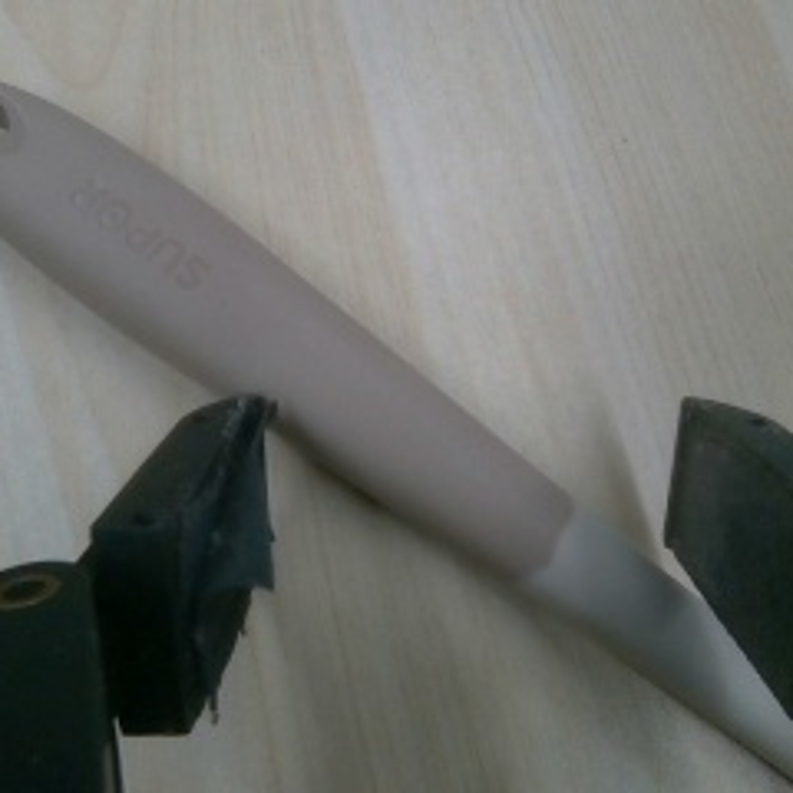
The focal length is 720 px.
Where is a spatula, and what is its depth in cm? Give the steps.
Pixel: (265, 332)
Edge pixels: (366, 489), (438, 390)
Apparent size = √((438 - 366)² + (489 - 390)²) = 122 px
True size ≈ 1.8 cm
Depth = focal length × true size / apparent size = 720 × 1.8 / 122 = 10.6 cm
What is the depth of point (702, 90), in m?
0.135
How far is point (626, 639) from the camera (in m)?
0.104
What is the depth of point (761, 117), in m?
0.135
